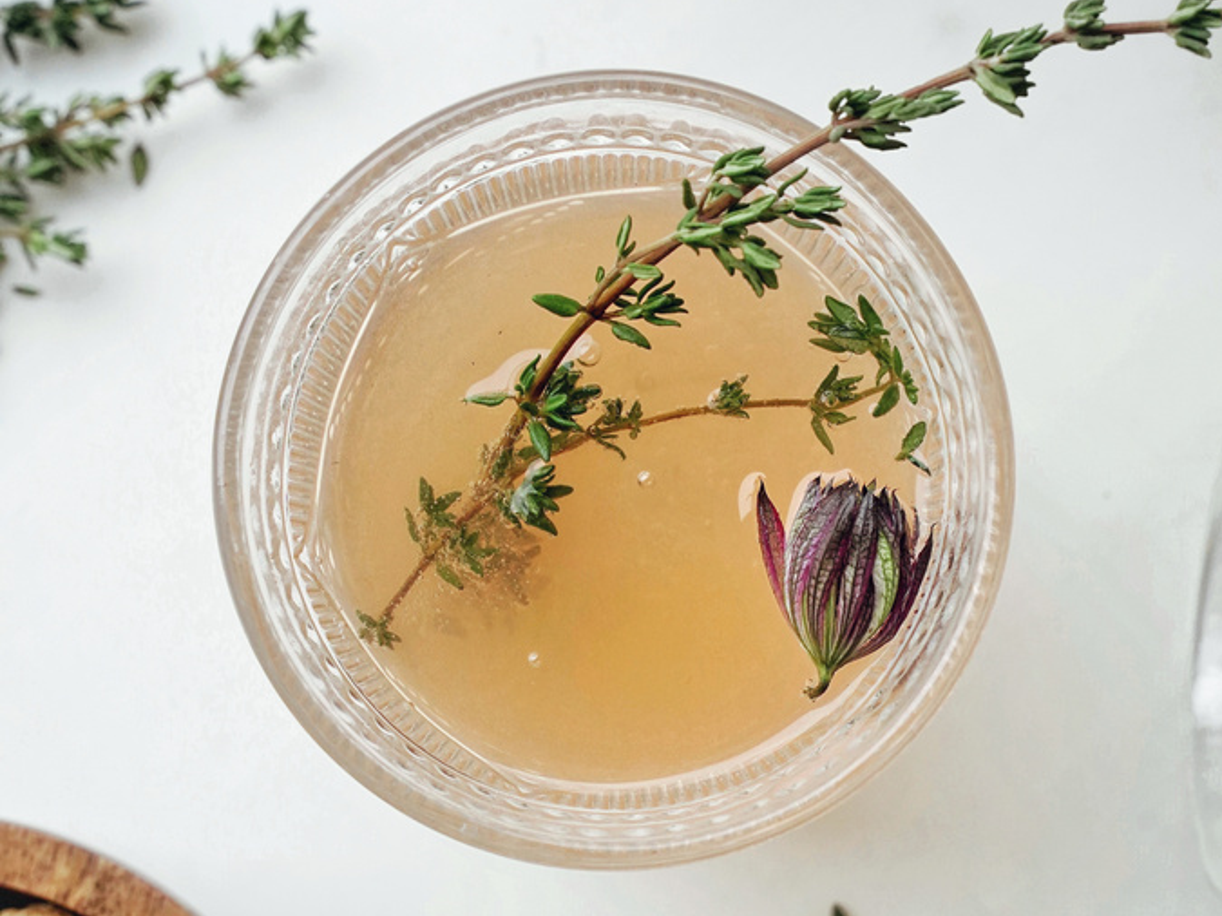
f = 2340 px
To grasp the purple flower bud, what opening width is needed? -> 2.3 cm
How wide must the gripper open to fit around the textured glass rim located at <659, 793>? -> 9.3 cm
